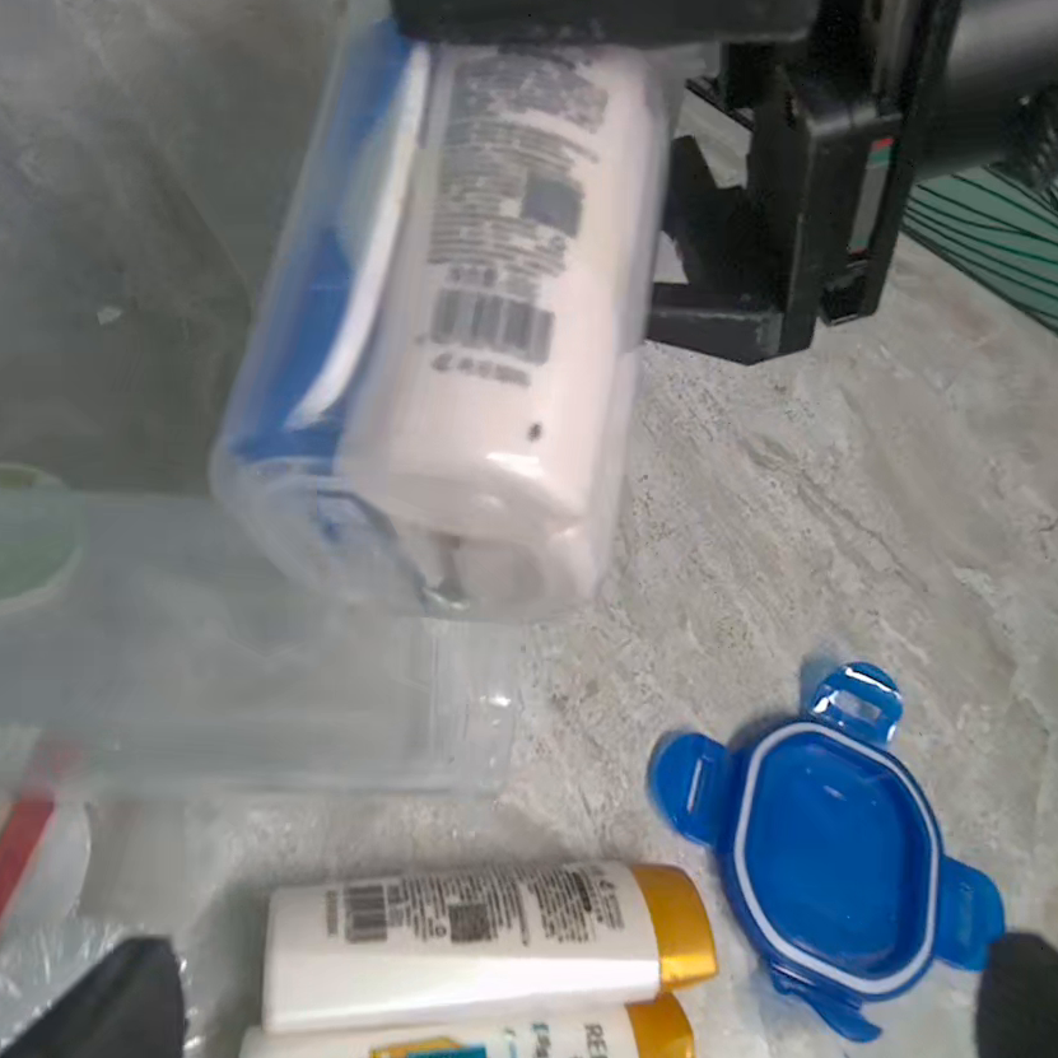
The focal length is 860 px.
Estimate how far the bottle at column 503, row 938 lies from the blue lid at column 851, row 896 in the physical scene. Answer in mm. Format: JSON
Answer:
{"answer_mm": 129}
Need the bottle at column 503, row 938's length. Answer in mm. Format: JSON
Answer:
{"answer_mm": 118}
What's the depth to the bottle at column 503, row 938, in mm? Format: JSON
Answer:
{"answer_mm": 227}
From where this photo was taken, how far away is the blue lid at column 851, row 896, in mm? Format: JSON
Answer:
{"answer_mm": 288}
